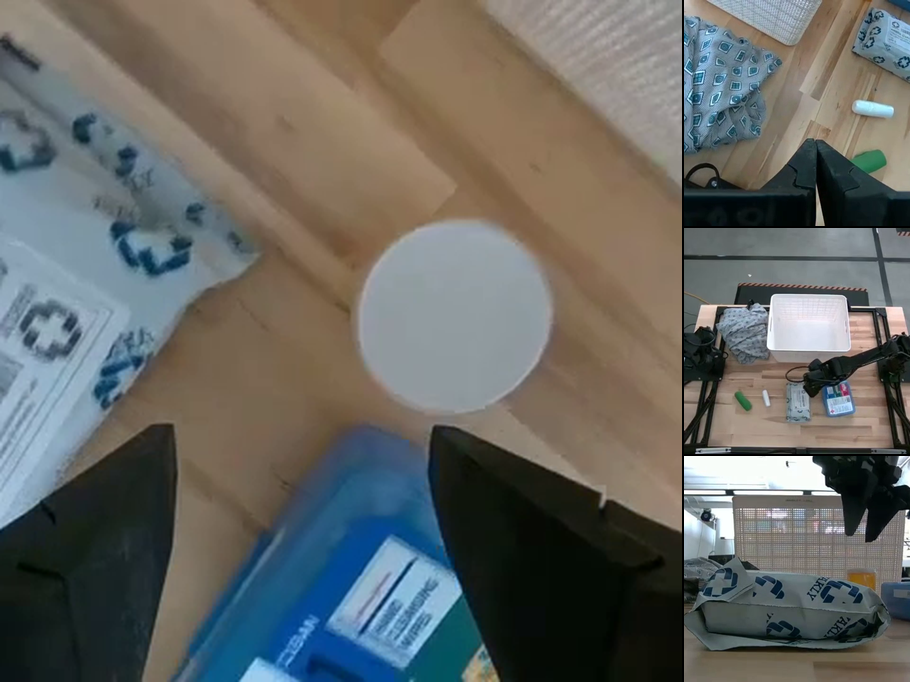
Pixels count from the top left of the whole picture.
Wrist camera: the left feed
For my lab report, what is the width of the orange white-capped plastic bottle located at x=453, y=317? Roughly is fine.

2 inches

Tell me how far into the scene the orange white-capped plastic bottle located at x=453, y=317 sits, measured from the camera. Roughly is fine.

6 inches

